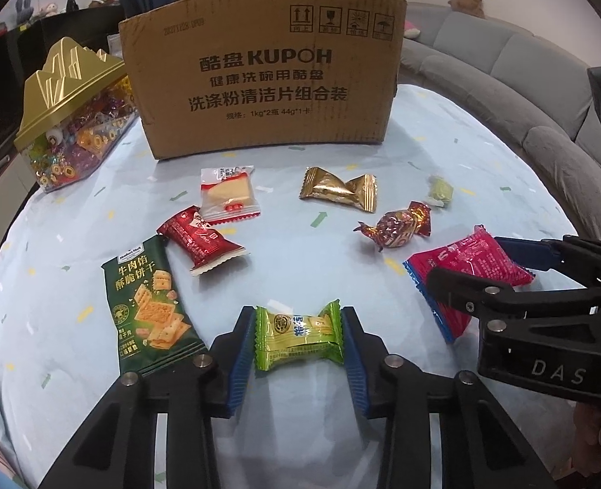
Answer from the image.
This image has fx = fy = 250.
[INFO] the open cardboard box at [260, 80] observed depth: 173 millimeters
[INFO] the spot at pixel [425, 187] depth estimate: 195 millimeters
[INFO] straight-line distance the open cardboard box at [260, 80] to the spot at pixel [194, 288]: 164 millimeters
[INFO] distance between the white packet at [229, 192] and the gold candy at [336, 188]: 77 millimeters
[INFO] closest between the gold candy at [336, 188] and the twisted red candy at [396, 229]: The twisted red candy
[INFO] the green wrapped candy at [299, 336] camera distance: 110 millimeters
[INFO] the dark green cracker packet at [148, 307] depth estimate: 118 millimeters
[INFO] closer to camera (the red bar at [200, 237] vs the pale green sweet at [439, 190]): The red bar
